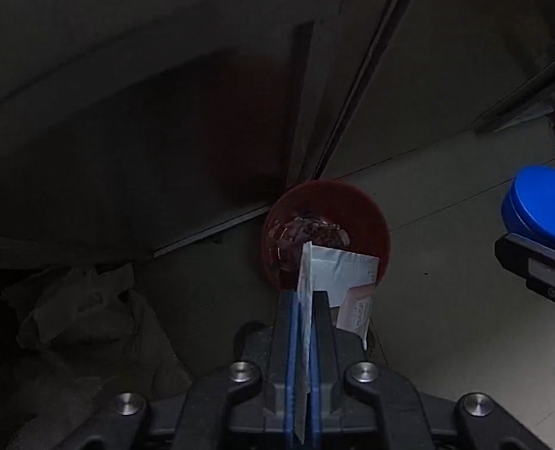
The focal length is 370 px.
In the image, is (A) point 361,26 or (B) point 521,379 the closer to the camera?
(A) point 361,26

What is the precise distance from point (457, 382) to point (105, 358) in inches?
31.68

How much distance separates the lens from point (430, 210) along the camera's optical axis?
32.43 inches

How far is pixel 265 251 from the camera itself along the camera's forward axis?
0.61 metres

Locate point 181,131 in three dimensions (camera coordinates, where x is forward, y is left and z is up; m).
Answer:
(0.254, 0.071, 0.068)

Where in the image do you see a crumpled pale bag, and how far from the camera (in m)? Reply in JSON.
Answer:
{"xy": [80, 329], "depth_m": 0.539}

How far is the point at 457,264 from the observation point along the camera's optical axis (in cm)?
81.0

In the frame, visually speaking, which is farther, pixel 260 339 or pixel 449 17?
pixel 449 17

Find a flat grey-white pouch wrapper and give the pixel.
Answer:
(343, 281)

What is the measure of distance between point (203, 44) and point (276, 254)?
1.884 feet

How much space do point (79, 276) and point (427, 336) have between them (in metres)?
0.76

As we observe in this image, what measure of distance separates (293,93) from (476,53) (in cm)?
21.3

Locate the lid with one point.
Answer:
[545, 215]

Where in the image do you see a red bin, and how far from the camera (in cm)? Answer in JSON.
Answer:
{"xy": [326, 234], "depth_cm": 73.2}

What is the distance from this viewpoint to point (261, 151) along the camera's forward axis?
38.7 centimetres

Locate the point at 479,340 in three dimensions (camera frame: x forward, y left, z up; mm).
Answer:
(790, -509, -305)

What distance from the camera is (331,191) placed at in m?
0.62

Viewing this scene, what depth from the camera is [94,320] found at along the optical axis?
569mm

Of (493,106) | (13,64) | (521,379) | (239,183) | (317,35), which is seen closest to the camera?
(13,64)

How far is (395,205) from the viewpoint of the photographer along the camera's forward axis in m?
0.82

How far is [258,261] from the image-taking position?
0.81 m
